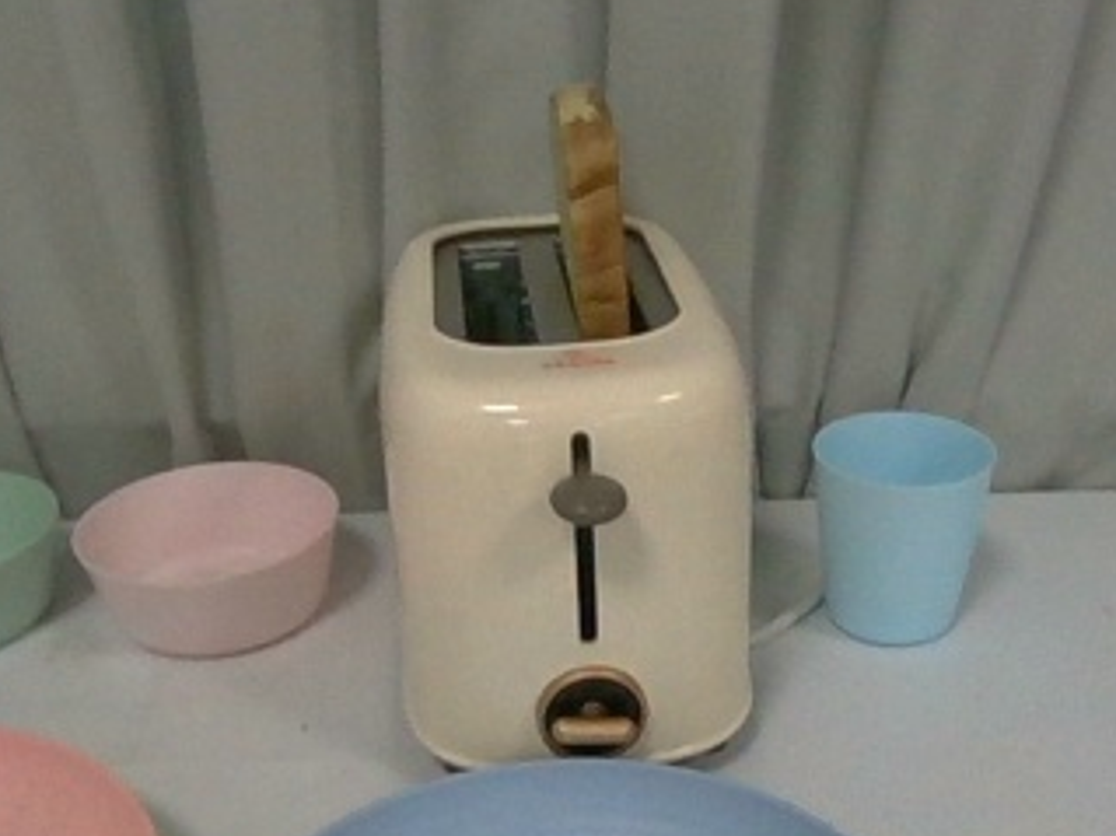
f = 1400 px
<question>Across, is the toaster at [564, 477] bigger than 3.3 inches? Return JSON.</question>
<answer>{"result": true}</answer>
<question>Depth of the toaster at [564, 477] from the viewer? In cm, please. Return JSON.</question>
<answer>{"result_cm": 45.5}</answer>
